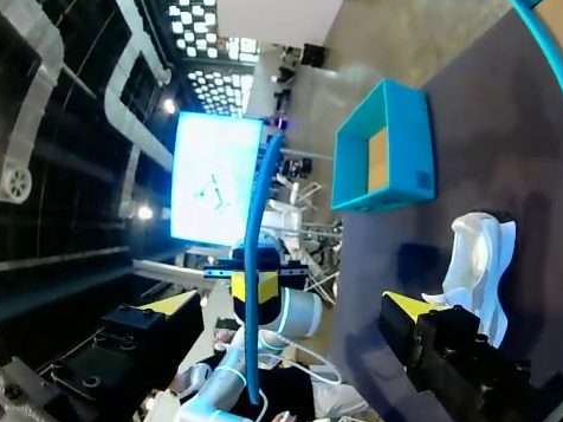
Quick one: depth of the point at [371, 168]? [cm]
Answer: 85.7 centimeters.
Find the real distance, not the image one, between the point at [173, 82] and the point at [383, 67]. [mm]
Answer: Approximately 6769 millimeters.
